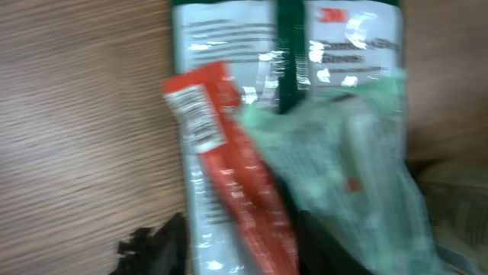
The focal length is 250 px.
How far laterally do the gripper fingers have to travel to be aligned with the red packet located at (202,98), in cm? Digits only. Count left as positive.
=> 1.9
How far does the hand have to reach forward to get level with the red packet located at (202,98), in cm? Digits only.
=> 4.0
